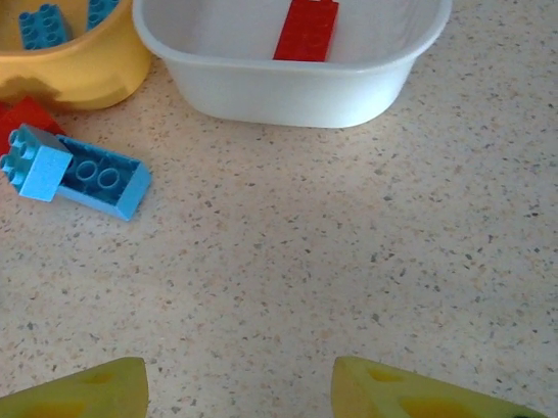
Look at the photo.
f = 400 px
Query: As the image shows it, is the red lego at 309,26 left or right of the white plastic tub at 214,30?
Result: right
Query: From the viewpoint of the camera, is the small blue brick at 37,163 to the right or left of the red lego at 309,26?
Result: left
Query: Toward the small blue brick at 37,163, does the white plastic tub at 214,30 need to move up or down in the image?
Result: down
